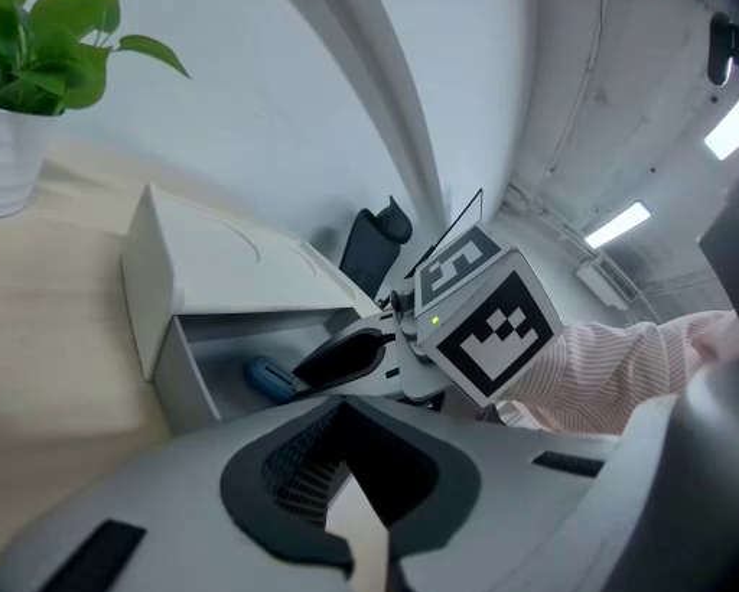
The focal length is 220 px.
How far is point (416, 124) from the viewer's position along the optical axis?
2.899 ft

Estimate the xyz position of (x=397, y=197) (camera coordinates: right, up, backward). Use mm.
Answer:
(202, 674, -1407)

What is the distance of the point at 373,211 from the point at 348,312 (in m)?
1.166

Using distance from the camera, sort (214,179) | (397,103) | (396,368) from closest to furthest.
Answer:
(396,368), (214,179), (397,103)

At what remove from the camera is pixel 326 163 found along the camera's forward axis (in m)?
0.830

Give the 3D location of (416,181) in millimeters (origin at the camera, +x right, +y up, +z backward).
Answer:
(345, 806, -1421)

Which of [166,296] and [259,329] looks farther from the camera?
[259,329]

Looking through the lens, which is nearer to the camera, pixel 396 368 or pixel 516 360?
pixel 516 360

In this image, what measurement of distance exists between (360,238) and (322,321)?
0.802 metres

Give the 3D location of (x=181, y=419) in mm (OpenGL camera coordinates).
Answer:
(-99, -70, -84)

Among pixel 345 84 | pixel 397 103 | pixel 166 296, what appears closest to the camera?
pixel 166 296

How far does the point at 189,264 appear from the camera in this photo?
11.5 centimetres

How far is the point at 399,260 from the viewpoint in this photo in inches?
86.96

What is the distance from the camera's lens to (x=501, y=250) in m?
0.100

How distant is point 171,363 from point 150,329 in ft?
0.095

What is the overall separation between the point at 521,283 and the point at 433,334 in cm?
4.8

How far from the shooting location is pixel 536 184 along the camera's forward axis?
2.599 meters

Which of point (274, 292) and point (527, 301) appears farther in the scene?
point (274, 292)

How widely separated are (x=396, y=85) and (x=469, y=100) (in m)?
0.560

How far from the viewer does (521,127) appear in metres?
1.818

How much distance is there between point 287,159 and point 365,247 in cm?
57.3

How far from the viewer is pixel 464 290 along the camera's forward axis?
105 millimetres

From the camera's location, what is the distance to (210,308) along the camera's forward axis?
0.355 ft
